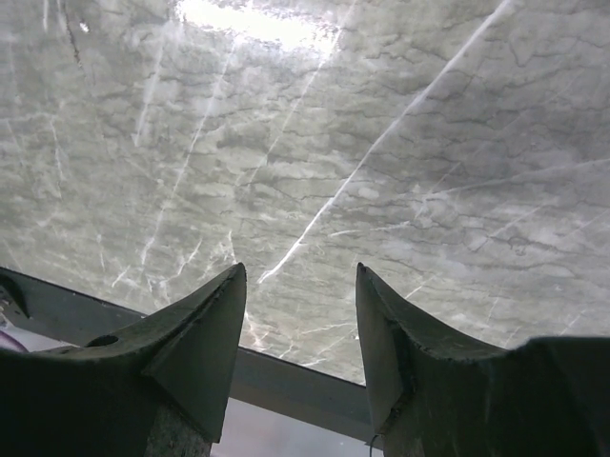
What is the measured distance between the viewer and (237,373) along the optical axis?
0.375 metres

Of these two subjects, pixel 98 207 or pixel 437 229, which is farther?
pixel 98 207

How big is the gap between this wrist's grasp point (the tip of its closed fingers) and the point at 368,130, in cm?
6.9

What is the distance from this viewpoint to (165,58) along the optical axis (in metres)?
0.167

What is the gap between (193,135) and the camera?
0.631 ft

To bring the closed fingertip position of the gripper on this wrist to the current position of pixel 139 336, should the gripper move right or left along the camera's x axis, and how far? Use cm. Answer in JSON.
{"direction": "left", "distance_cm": 3.1}

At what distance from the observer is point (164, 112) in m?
0.187

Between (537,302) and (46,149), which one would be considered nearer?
(537,302)

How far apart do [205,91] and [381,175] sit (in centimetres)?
9.1

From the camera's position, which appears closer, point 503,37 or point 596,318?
point 503,37

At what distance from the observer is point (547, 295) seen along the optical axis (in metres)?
0.201

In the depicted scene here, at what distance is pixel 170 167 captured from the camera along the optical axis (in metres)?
0.211

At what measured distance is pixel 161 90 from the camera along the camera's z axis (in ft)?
0.586

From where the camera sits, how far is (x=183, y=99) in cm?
17.9

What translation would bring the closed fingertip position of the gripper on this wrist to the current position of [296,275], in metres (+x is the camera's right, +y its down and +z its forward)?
(-0.005, 0.014, 0.098)

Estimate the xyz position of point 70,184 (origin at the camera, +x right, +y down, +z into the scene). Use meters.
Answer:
(-0.161, -0.028, 0.246)

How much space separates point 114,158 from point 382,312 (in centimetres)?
19.3

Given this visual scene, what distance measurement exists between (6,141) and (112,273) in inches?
4.93

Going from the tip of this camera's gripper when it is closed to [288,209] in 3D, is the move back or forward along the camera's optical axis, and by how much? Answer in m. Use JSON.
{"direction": "forward", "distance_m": 0.060}

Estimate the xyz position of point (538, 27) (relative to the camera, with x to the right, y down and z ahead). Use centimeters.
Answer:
(7.5, -6.6, 12.3)

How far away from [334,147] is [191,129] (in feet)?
0.243

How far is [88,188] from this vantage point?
24.4 centimetres

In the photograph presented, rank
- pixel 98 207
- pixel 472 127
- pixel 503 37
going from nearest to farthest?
pixel 503 37 → pixel 472 127 → pixel 98 207

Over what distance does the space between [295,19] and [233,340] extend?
12.0 centimetres

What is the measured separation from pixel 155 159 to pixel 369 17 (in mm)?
138

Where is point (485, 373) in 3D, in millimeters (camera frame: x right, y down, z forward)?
(20, 17, 43)

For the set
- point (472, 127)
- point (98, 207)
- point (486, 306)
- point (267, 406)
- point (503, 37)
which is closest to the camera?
point (503, 37)
